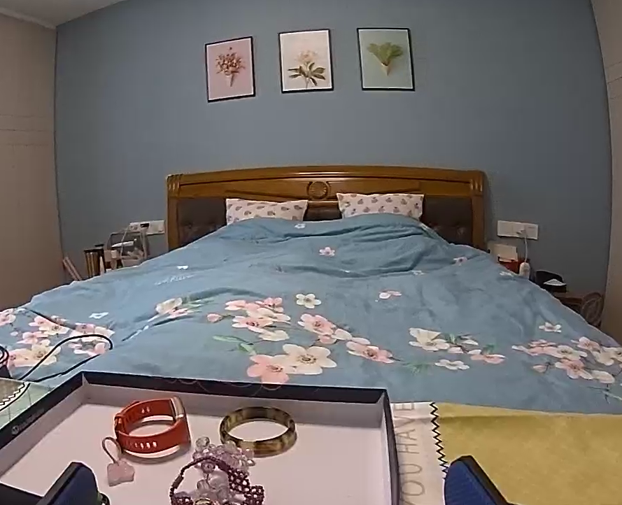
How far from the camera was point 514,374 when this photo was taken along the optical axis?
2.119 feet

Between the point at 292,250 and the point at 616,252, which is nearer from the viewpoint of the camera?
the point at 292,250

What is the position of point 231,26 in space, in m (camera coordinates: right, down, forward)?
(-0.445, -1.437, 2.397)

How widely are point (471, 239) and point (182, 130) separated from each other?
1.793 m

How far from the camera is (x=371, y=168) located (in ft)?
7.577

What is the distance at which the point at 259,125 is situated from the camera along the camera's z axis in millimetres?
2448

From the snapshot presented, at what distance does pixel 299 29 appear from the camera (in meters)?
2.340

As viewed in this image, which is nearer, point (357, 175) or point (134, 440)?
point (134, 440)

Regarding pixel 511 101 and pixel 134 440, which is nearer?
pixel 134 440

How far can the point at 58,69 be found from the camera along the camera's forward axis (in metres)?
2.603

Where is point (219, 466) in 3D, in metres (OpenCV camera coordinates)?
(-0.060, 0.139, 0.253)

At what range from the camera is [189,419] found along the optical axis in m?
0.348

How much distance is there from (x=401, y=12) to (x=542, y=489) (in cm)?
259.2

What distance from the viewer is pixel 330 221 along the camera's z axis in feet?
6.918

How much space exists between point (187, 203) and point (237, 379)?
2.063 meters

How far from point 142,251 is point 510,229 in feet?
7.293

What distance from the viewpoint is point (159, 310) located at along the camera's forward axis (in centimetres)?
97.4

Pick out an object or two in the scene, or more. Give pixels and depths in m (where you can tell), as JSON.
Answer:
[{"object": "watch", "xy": [151, 426]}, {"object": "yellow towel", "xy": [616, 492], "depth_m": 0.220}]
